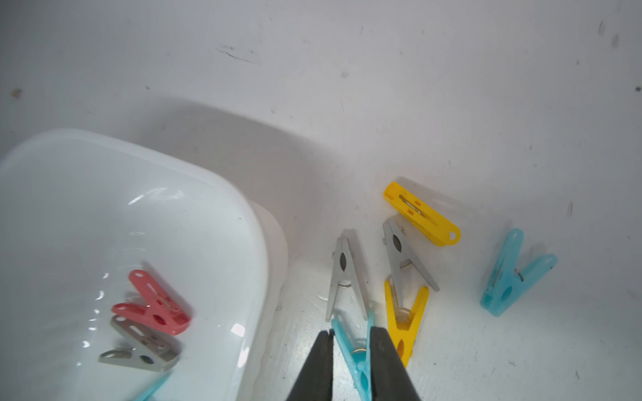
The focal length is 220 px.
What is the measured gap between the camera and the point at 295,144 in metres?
0.182

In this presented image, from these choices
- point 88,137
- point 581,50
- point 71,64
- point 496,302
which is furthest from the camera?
point 71,64

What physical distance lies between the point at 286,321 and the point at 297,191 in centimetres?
9.3

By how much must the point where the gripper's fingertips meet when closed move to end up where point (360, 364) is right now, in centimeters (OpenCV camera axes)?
(1.7, 5.2, 6.2)

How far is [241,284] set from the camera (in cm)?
17.3

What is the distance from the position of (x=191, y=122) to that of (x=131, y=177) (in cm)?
6.3

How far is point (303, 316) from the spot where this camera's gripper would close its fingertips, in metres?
0.083

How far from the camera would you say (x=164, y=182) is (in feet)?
0.594

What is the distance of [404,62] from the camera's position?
18.3 centimetres

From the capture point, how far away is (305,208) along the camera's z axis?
177 mm

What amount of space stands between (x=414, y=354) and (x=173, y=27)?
317mm

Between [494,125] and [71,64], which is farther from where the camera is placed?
[71,64]

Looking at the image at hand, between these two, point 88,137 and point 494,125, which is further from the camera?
point 494,125

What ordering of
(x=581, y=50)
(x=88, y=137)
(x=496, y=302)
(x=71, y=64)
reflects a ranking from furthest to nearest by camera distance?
1. (x=71, y=64)
2. (x=581, y=50)
3. (x=496, y=302)
4. (x=88, y=137)

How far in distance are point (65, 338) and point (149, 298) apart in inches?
3.03

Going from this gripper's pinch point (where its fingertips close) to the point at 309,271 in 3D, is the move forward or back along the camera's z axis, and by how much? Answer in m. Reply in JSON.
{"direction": "forward", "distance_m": 0.078}

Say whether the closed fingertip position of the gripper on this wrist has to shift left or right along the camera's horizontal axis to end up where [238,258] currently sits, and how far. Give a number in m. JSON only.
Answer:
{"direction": "left", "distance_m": 0.075}

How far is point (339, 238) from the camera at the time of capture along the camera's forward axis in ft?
0.565

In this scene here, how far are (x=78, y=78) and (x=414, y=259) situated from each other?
12.49 inches

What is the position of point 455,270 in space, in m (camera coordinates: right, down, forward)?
(0.094, 0.045, 0.167)

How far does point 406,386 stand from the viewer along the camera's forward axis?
0.060 metres

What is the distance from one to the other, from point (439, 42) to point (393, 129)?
0.078 metres

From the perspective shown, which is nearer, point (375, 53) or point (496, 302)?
point (496, 302)

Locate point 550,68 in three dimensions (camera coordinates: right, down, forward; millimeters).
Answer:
(174, -101, 176)

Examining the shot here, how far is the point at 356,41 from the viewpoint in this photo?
0.612 feet

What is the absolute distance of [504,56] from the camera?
17.9 cm

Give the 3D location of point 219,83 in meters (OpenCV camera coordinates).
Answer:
(-0.092, -0.097, 0.190)
